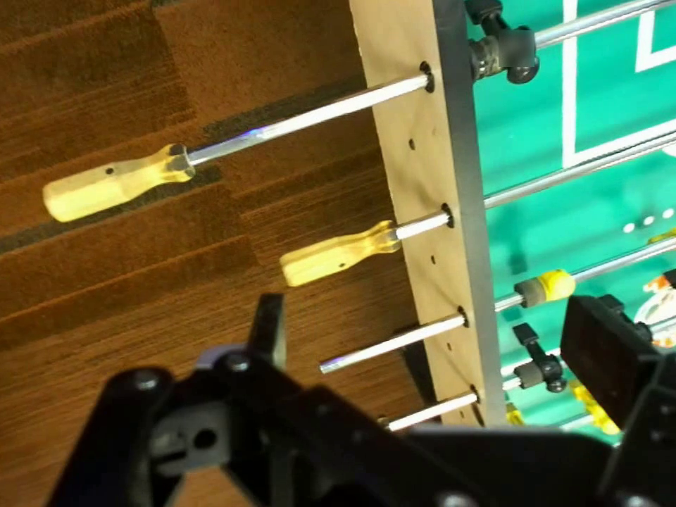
What's farther from the viewpoint: the surface at (74, 98) or the brown floor seen at (82, 317)?
=> The brown floor seen at (82, 317).
closest to cam between the surface at (506, 46) and the surface at (584, 291)?
=> The surface at (506, 46).
What's the distance to the surface at (343, 332) from the camera position?
=> 1.685 m.
What's the distance from my viewpoint to the surface at (567, 199)?
=> 0.722 m.
distance the brown floor seen at (82, 317) and the surface at (567, 199)
=> 1.283 m.
Farther one, the surface at (529, 441) or the surface at (607, 153)?
=> The surface at (607, 153).
I need the actual distance from the surface at (584, 291) to the surface at (506, 46), not the on-screen one.
=> 0.497 m.
